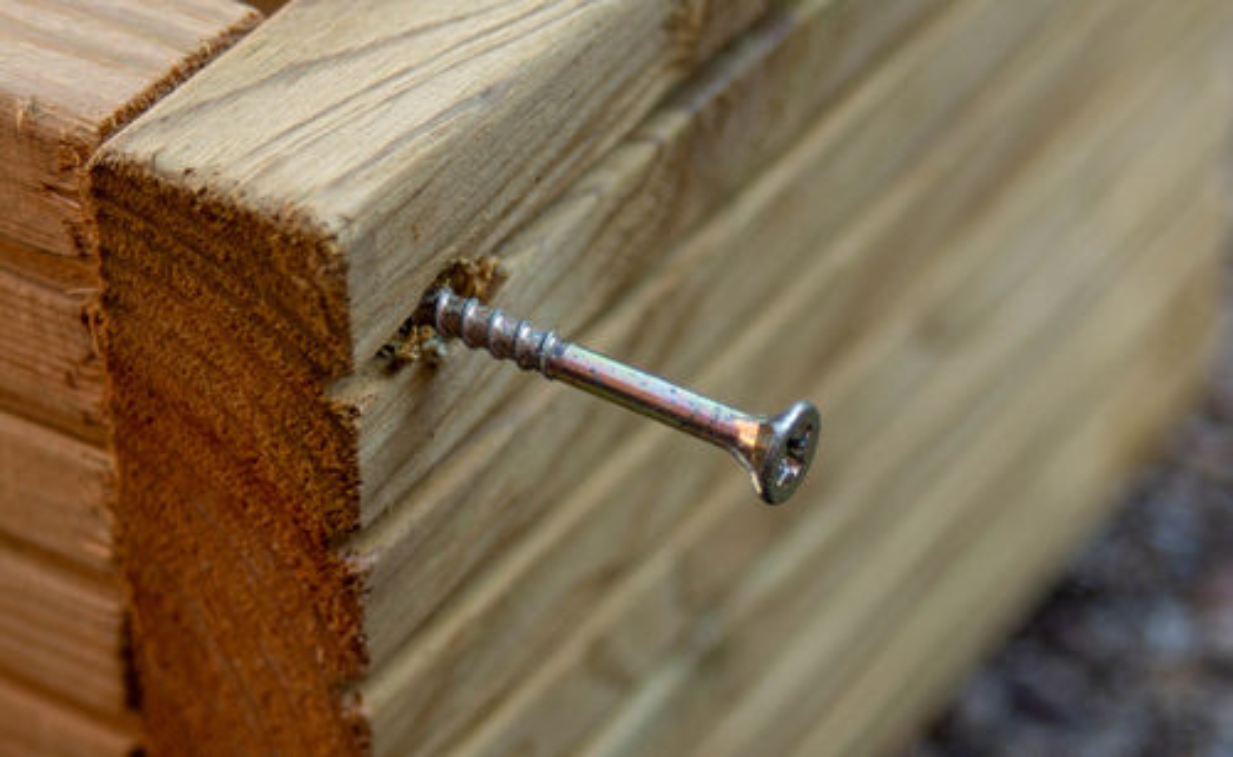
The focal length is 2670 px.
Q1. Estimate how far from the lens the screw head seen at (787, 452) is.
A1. 23.1 centimetres.

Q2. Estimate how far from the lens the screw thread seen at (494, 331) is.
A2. 23.2 centimetres.

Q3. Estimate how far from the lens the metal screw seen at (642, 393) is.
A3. 22.9 centimetres.

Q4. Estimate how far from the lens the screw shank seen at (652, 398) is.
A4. 22.8 centimetres.

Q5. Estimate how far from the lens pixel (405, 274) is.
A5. 22.7 centimetres.

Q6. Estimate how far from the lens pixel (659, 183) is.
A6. 27.3 centimetres.

